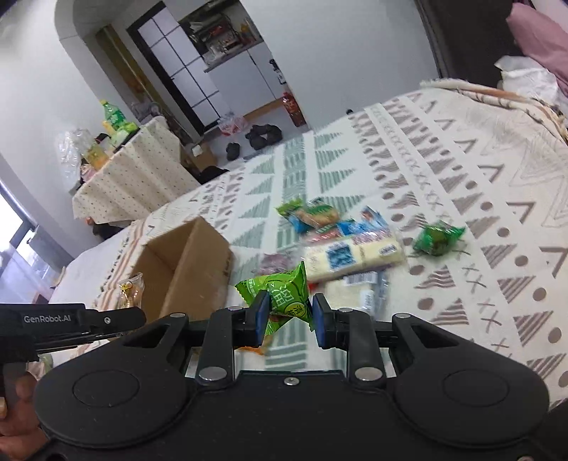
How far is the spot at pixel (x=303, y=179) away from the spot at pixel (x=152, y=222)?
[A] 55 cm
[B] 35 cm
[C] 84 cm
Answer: A
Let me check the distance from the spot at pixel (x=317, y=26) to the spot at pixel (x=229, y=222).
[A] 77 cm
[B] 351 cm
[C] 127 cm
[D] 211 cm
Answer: C
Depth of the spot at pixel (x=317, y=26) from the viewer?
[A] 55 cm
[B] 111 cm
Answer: B
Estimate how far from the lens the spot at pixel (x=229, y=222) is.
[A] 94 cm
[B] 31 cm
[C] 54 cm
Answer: C
